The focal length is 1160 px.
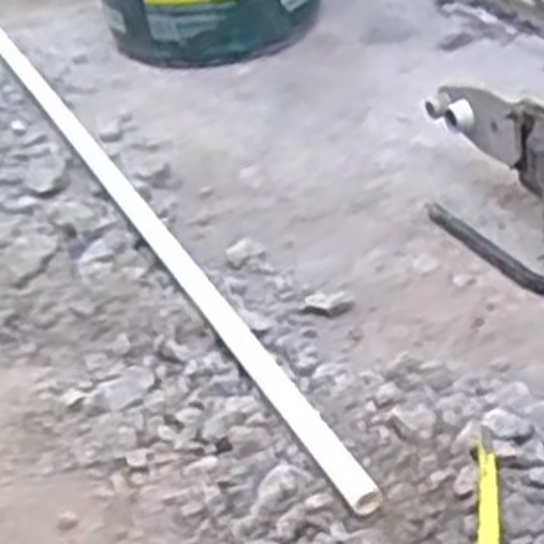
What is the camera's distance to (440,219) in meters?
1.014

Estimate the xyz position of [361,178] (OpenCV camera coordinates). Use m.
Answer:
(0.084, -0.088, 1.084)

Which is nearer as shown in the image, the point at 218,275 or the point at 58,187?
the point at 218,275

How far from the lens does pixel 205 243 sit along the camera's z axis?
1.013m

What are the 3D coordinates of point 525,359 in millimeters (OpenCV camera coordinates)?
(186, 65, 846)

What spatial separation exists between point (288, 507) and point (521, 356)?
0.233 m

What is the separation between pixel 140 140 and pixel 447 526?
623 millimetres

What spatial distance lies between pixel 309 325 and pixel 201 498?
0.197m

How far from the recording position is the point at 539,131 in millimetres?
883

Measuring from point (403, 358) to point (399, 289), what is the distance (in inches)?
4.03

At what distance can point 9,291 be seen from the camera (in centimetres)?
94.5

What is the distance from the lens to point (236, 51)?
1.290m

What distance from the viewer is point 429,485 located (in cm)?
70.8

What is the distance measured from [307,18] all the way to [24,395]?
2.103ft

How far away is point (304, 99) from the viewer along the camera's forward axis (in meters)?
1.227

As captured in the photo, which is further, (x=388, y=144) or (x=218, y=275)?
(x=388, y=144)

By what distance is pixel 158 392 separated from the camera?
2.742 feet

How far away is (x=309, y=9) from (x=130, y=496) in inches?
28.74

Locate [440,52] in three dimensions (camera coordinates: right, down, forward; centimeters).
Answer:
(18.5, -24.0, 126.5)

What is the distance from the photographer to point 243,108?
1.217m
